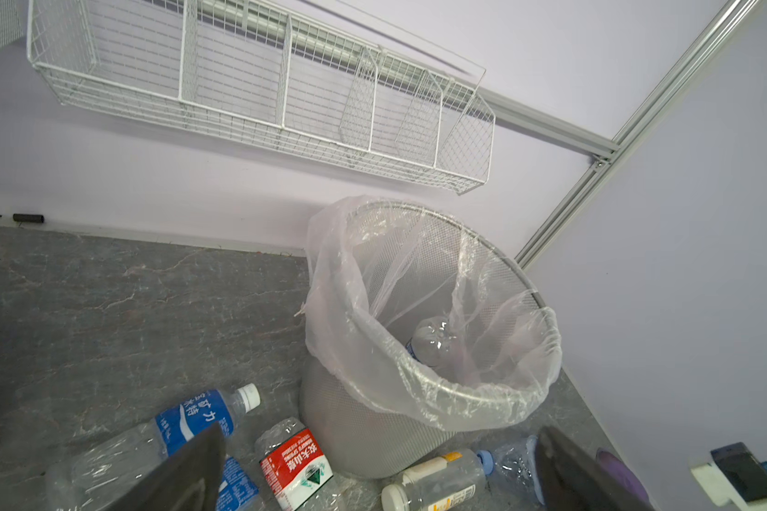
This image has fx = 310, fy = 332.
For the white-cap bottle at (433, 482) and the red-label bottle at (297, 462), the object farther from the fingertips of the gripper is the white-cap bottle.
The correct sideways move for the gripper to avoid the blue-label bottle at (197, 420) is to the right.
